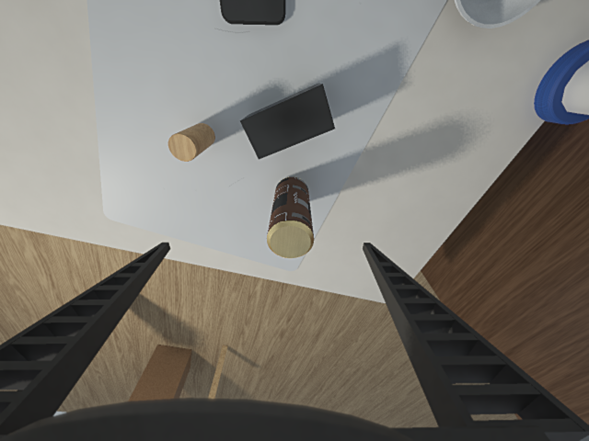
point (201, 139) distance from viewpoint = 27 cm.
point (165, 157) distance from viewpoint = 33 cm.
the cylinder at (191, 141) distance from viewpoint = 25 cm.
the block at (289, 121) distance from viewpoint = 25 cm.
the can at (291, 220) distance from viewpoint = 23 cm.
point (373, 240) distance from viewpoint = 41 cm.
